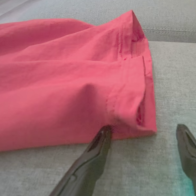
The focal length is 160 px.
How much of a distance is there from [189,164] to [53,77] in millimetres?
125

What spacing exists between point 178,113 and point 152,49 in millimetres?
117

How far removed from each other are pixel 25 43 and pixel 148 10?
11.51 inches

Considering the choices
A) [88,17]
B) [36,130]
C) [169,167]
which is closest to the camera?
[169,167]

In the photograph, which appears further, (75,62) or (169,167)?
(75,62)

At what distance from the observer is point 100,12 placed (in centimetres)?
41.0

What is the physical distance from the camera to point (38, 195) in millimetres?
88

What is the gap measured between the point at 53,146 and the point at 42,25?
0.18 m

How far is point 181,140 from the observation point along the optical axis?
8.1 centimetres

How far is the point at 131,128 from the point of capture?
0.323 ft

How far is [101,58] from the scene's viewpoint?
7.16 inches

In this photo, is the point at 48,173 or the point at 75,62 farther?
the point at 75,62

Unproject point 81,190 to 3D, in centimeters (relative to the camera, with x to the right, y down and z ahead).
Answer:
(-0.7, 3.8, 6.6)

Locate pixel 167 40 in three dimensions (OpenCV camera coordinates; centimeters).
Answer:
(15.5, -13.2, 35.2)

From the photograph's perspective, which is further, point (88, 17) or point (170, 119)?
point (88, 17)

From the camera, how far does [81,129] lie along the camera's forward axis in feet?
0.36

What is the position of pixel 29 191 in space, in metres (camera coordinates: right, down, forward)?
(-0.036, 0.050, 0.091)

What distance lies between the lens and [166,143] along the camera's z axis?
0.10m

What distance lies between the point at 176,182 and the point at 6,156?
0.336 feet

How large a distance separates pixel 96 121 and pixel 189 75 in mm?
108

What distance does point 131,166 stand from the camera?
0.292ft

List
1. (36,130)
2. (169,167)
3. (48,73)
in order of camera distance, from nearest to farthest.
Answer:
(169,167), (36,130), (48,73)

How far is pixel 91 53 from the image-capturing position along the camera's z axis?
182 millimetres
